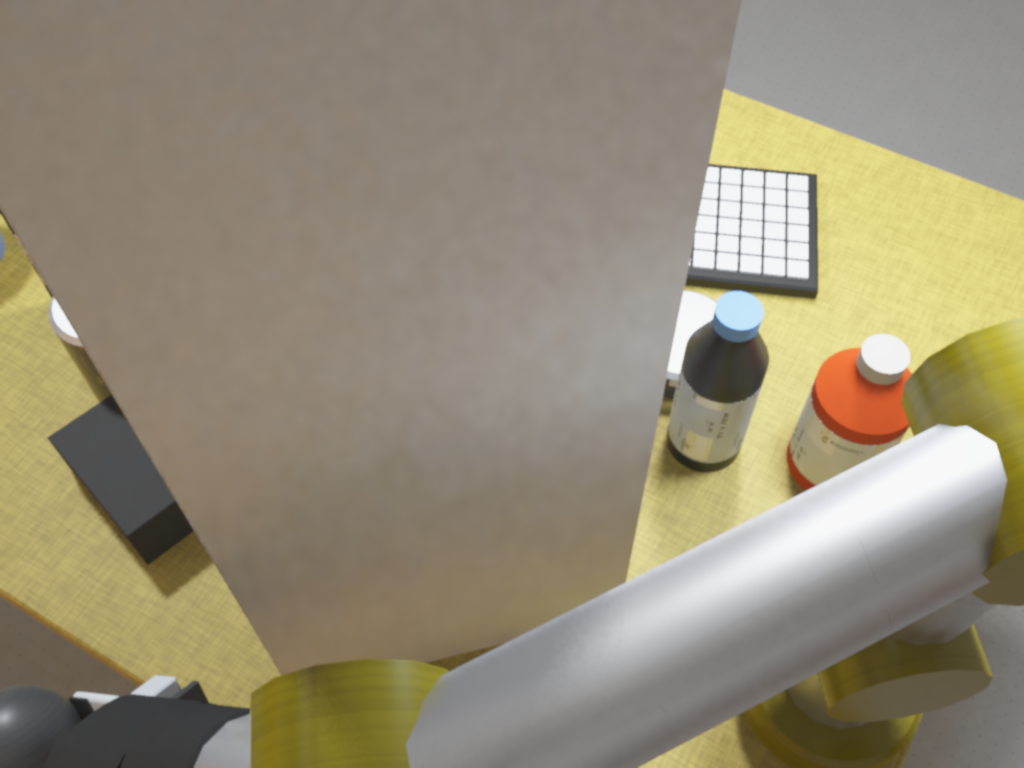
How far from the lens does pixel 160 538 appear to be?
75.5 centimetres

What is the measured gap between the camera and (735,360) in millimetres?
694

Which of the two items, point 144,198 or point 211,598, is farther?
point 211,598

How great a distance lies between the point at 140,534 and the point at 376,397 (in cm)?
36.0

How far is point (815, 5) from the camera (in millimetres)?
2088

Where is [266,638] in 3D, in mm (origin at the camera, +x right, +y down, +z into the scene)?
(-141, 146, 625)

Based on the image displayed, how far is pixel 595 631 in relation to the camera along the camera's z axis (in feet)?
1.35

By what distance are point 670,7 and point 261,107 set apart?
12.2cm

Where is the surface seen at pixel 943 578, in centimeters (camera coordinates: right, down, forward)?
(16.5, 7.5, 41.6)

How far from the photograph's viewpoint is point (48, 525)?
0.78 metres

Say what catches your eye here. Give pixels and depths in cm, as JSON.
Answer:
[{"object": "box", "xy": [122, 478], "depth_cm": 74.9}]

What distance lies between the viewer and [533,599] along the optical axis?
0.68 m

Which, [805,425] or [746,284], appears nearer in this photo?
[805,425]

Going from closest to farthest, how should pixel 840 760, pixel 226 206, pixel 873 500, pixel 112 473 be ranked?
pixel 226 206 → pixel 873 500 → pixel 840 760 → pixel 112 473

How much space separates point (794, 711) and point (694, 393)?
21.0cm

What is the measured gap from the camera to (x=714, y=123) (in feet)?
1.19

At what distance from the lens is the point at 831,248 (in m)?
0.91

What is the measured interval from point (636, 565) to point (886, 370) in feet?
0.71
